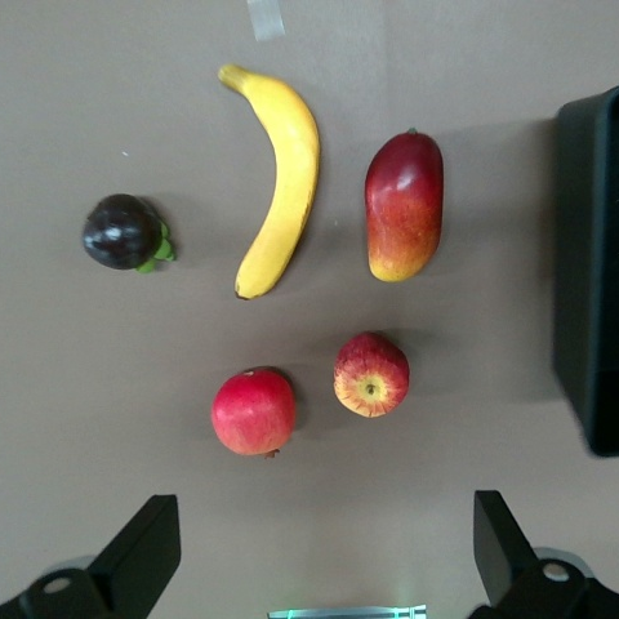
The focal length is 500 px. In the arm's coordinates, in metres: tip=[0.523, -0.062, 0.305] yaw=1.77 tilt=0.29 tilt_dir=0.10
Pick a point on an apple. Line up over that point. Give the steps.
Apple: at (370, 366)
Spot straight below the gripper: (358, 259)
Offset right in the picture ≈ 0.011 m
Offset up in the picture ≈ -0.080 m
Picture right, in the arm's axes = (cos(yaw), sin(yaw)) = (cos(1.77), sin(1.77)) = (-0.198, 0.980)
Picture up, in the arm's axes = (-sin(yaw), cos(yaw)) = (-0.980, -0.198)
Move = offset right * picture right + offset up * picture up = 0.011 * (-0.198, 0.980) + (-0.080) * (-0.980, -0.198) = (0.076, 0.027) m
Target = tip + move = (0.523, -0.062) + (0.076, 0.027) = (0.599, -0.035) m
Distance to move = sqrt(0.076^2 + 0.027^2) = 0.081 m
Lined up to begin with (within 0.02 m)? 0.081 >= 0.02, so no
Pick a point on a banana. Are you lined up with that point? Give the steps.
Banana: at (284, 115)
Spot straight below the gripper: (358, 259)
Offset right in the picture ≈ -0.054 m
Offset up in the picture ≈ 0.123 m
Picture right, in the arm's axes = (cos(yaw), sin(yaw)) = (cos(1.77), sin(1.77)) = (-0.198, 0.980)
Picture up, in the arm's axes = (-sin(yaw), cos(yaw)) = (-0.980, -0.198)
Move = offset right * picture right + offset up * picture up = -0.054 * (-0.198, 0.980) + 0.123 * (-0.980, -0.198) = (-0.110, -0.077) m
Target = tip + move = (0.523, -0.062) + (-0.110, -0.077) = (0.413, -0.139) m
Distance to move = sqrt((-0.110)^2 + (-0.077)^2) = 0.134 m
Lined up (within 0.02 m)? 0.134 >= 0.02, so no
